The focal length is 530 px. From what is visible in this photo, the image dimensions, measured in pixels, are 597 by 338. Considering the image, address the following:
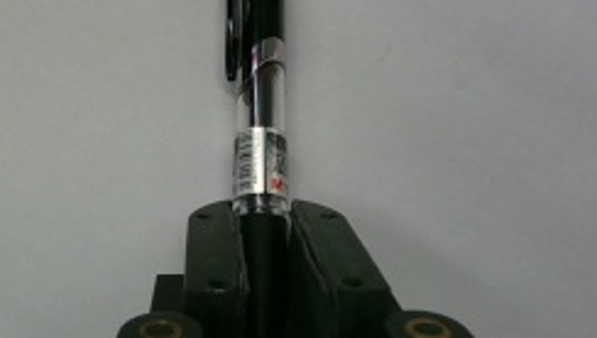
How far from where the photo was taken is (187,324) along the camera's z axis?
0.218 ft

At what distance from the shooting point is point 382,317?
7.3 centimetres

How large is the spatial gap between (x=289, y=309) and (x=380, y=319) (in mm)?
20

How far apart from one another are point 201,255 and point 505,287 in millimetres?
67

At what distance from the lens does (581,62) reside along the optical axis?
13.7 cm

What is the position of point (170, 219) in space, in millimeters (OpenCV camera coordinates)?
(-29, 11, 116)

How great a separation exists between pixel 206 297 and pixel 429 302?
5.8 cm

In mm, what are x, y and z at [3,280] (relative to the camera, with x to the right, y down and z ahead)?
(-65, 24, 108)

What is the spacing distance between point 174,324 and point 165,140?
0.215 ft

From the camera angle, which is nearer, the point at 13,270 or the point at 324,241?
the point at 324,241

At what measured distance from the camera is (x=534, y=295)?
0.114 metres

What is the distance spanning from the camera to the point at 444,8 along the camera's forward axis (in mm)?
143

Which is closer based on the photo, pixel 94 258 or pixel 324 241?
pixel 324 241

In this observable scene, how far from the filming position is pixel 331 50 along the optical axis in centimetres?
13.6

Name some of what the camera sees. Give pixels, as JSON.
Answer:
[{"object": "black-and-clear plastic ballpoint pen", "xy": [258, 126]}]

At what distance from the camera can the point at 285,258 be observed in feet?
0.303

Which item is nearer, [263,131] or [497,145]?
[263,131]

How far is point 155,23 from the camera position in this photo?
5.43 inches
